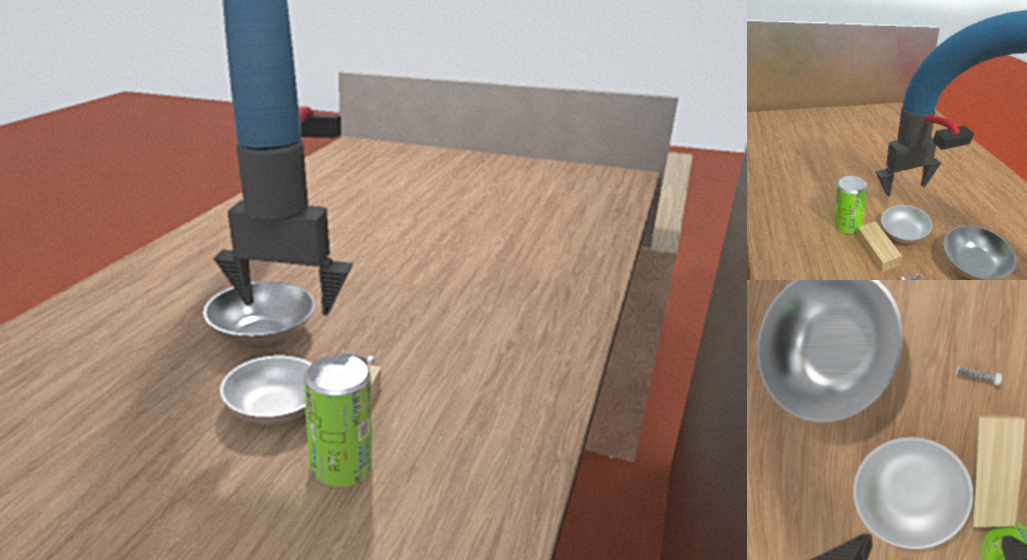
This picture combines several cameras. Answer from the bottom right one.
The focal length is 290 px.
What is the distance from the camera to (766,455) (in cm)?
33.4

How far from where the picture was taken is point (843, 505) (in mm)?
324

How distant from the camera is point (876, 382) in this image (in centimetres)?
27.7

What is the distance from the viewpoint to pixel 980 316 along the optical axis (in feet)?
0.908

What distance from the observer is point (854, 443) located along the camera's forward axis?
313 mm

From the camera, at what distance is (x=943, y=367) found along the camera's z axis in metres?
0.289

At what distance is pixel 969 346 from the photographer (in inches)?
11.11

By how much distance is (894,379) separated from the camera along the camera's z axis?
0.980 feet
